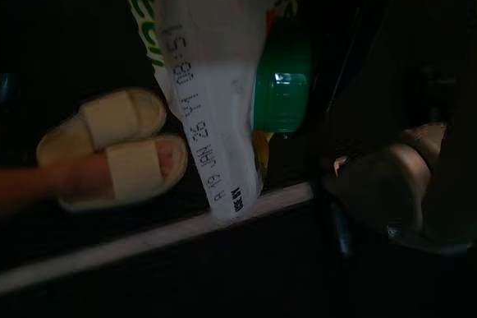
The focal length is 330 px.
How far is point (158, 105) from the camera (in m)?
0.52
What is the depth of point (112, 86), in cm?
54.4
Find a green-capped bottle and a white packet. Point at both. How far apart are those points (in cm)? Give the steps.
Green-capped bottle: at (282, 84), depth ≈ 7.6 cm
White packet: at (202, 95), depth ≈ 7.0 cm
Difference in the image plane ≈ 1.8 cm
Depth difference = 7.6 - 7.0 = 0.6 cm
Distance = sqrt(difference in the image plane^2 + depth difference^2) = sqrt(1.8^2 + 0.6^2) = 1.9 cm
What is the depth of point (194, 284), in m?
0.55
